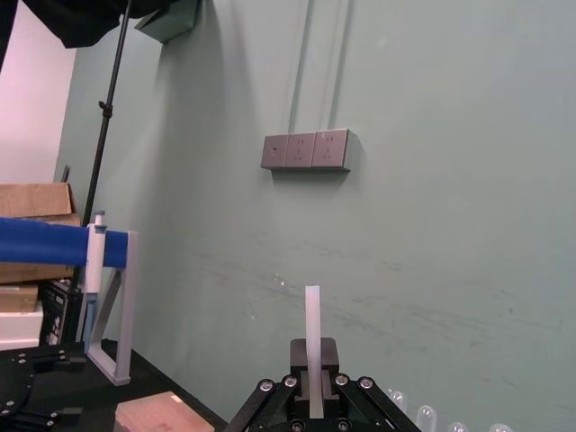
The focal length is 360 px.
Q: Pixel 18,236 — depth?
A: 0.550 metres.
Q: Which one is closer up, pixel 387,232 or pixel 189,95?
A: Pixel 387,232.
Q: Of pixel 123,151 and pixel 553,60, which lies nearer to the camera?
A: Pixel 553,60.
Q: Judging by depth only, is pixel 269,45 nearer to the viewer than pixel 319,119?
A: No.
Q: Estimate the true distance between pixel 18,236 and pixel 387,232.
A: 0.650 metres.
